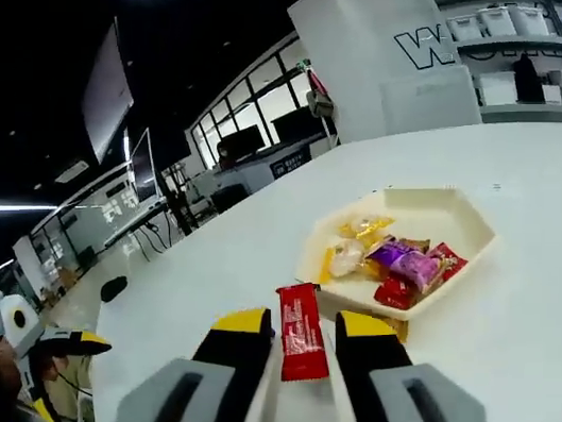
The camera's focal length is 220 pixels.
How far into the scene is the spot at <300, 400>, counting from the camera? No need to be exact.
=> 12 cm
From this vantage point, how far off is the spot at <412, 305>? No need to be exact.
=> 14 cm
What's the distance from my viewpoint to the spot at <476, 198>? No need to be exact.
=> 23 cm
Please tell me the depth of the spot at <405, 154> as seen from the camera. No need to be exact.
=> 53 cm
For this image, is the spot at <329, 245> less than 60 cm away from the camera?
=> Yep
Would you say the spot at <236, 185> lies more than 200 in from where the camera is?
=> Nope
